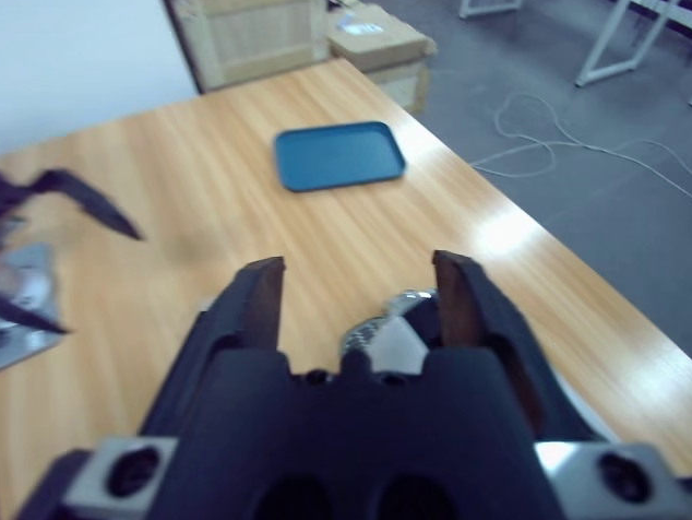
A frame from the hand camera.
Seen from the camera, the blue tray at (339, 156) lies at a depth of 26 inches.
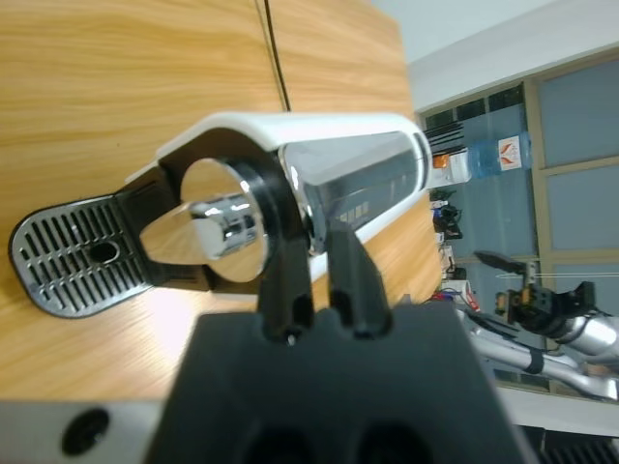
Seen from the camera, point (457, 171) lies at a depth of 79 inches.
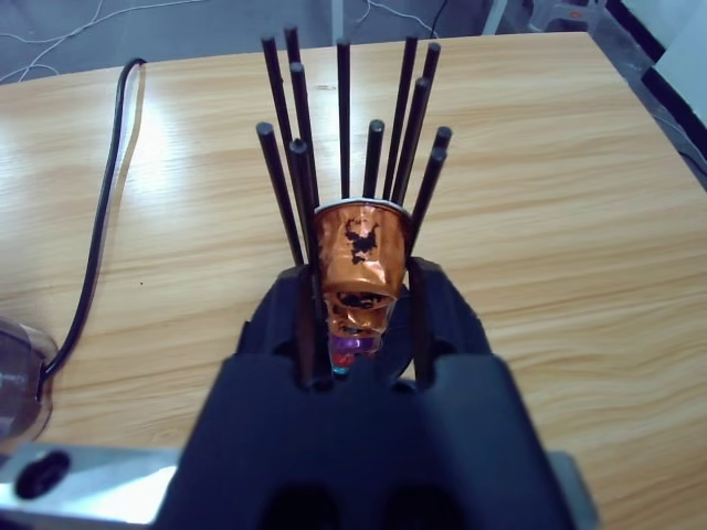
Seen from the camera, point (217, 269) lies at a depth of 11 inches.
